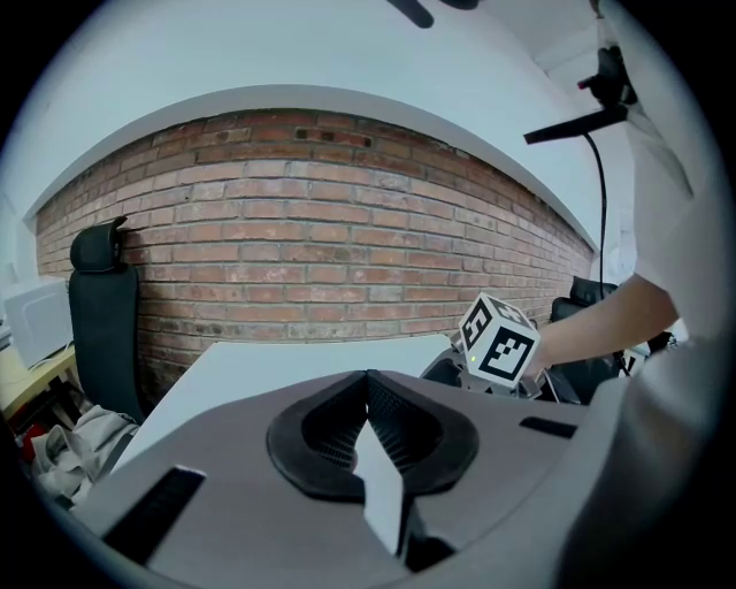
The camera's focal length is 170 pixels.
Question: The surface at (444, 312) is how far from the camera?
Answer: about 63.0 centimetres

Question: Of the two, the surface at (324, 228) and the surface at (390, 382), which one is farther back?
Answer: the surface at (324, 228)

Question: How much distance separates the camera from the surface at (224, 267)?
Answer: about 41.2 centimetres

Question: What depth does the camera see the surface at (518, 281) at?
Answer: about 73.1 centimetres

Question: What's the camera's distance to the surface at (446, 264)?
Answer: about 58.7 centimetres

